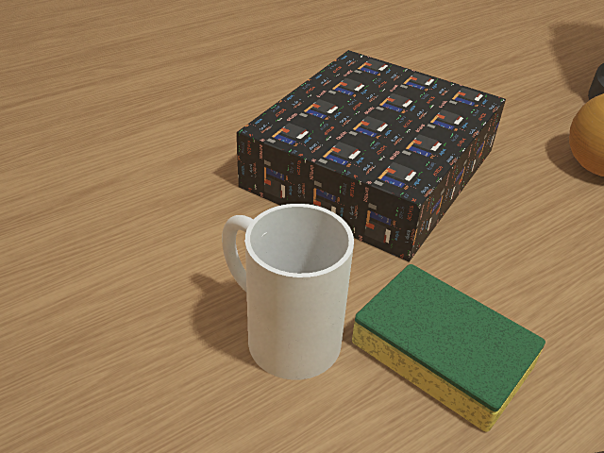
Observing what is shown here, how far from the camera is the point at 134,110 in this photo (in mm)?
666

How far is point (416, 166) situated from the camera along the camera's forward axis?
50.4cm

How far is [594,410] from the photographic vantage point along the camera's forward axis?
16.12 inches

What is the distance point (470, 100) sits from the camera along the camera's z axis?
58.7 cm

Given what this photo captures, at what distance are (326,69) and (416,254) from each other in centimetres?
22.1

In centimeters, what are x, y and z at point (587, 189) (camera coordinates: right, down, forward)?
(27.0, -3.5, 59.1)

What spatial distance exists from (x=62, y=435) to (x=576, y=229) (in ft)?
1.433

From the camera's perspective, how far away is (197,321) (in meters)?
0.453

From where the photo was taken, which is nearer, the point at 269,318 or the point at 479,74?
the point at 269,318

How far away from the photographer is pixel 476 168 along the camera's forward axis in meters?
0.598

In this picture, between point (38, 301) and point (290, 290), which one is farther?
point (38, 301)

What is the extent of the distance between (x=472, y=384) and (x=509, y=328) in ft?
0.185

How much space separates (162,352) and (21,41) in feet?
1.758

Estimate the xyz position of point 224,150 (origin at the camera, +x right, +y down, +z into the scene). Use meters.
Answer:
(-0.077, -0.075, 0.617)

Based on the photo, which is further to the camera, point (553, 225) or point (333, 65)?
point (333, 65)

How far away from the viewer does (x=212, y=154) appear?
611mm

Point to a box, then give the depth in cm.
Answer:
(371,148), 52.1 cm

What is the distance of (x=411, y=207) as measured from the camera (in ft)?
1.553
